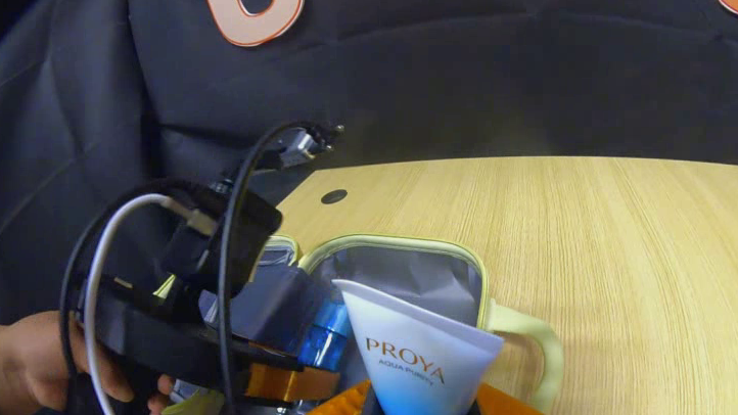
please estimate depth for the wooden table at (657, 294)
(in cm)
about 23.3 cm
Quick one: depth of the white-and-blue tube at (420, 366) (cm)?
about 9.4 cm
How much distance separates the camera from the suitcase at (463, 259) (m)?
about 0.299 m
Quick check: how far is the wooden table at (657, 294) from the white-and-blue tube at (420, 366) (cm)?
about 32.0 cm
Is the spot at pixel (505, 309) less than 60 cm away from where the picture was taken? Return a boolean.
true
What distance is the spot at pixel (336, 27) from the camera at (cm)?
about 47.6 cm
